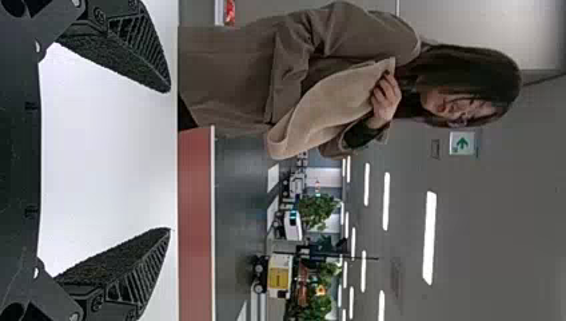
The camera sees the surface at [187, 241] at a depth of 271.6 centimeters.
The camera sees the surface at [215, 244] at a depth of 344.8 centimeters.
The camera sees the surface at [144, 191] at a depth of 48.3 centimeters.
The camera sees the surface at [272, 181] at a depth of 775.0 centimeters.
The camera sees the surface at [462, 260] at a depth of 310.6 centimeters.
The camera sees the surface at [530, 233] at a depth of 214.5 centimeters.
